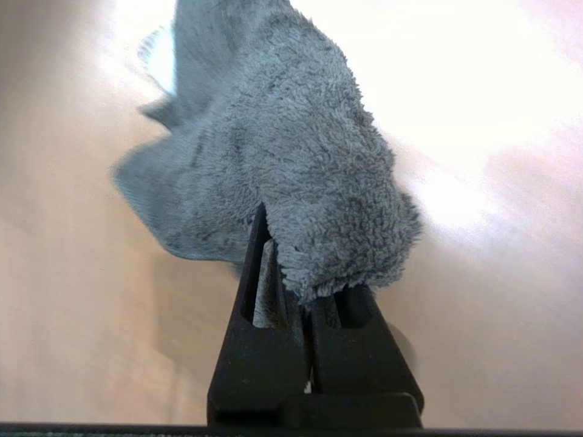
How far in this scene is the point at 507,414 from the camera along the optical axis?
7.93 inches

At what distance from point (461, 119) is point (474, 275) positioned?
0.073 m

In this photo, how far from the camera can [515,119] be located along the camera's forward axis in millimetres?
175

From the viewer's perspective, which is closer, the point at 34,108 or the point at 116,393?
the point at 34,108

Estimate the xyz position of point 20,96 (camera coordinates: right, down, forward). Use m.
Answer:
(-0.135, -0.061, 0.183)

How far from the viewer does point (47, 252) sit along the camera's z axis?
0.206 m

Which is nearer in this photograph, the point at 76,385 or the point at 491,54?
the point at 491,54

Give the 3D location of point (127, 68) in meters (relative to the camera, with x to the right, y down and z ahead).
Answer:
(-0.080, -0.073, 0.183)

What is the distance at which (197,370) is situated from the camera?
217 mm

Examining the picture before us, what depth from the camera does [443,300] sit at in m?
0.194

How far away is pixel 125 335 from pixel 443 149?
19.5cm

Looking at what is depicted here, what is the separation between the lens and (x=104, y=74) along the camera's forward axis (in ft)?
0.605

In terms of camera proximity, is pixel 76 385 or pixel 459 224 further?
pixel 76 385

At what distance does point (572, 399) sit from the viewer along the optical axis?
0.642ft

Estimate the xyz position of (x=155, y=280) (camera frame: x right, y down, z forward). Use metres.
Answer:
(-0.075, 0.035, 0.208)

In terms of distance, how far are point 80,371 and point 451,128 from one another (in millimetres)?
245

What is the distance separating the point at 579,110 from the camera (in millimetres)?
171

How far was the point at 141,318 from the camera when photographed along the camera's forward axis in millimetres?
214

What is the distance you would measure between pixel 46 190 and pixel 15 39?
0.075 metres

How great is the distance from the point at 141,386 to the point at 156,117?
0.514 ft

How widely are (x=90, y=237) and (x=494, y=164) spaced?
20.5 cm
